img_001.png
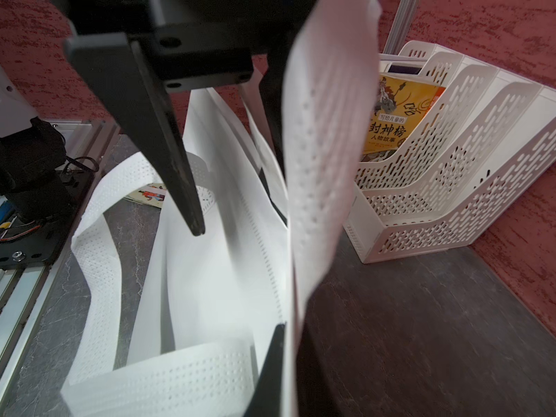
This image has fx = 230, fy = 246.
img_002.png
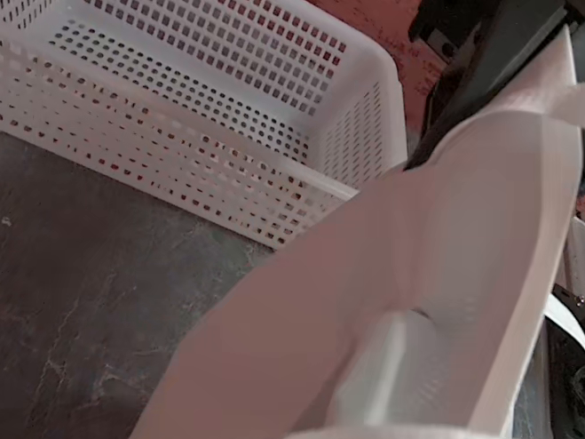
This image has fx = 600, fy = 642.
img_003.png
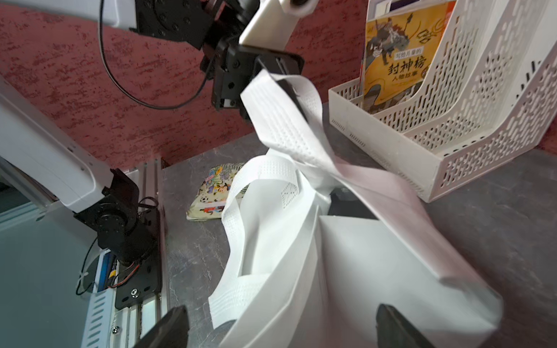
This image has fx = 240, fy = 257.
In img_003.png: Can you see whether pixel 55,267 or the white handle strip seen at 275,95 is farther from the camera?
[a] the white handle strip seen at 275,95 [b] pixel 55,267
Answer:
b
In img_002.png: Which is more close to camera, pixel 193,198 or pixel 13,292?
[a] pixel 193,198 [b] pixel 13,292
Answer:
b
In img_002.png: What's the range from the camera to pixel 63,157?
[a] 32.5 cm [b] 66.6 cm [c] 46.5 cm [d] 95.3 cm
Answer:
c
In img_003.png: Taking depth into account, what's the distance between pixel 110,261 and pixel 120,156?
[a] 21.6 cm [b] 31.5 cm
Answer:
b
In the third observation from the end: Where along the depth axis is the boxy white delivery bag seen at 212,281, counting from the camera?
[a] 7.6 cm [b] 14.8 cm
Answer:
b
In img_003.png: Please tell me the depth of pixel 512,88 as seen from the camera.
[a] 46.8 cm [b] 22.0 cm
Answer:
a
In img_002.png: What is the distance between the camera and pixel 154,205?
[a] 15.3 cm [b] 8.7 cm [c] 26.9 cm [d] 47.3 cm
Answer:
d
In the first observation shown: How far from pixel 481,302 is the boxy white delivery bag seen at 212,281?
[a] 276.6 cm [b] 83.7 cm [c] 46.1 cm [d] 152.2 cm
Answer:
c
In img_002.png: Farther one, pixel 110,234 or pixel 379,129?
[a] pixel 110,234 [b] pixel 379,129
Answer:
b
